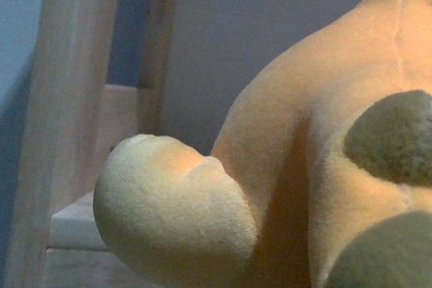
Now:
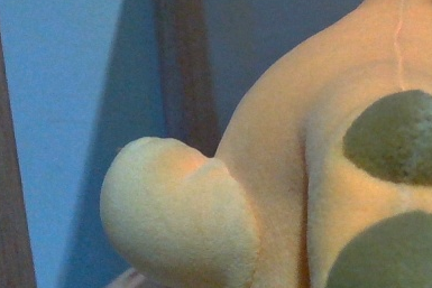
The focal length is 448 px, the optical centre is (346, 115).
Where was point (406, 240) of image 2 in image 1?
on the gripper
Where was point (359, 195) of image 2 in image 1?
moved
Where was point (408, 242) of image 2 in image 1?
on the gripper
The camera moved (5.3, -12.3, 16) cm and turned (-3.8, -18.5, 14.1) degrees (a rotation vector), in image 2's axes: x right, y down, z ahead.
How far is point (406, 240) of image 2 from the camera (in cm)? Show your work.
Same point in image 1: it moves with the camera, so can't triangulate
Depth: about 5.8 cm
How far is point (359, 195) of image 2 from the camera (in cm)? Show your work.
Same point in image 1: it moved, so can't triangulate
Depth: about 7.0 cm
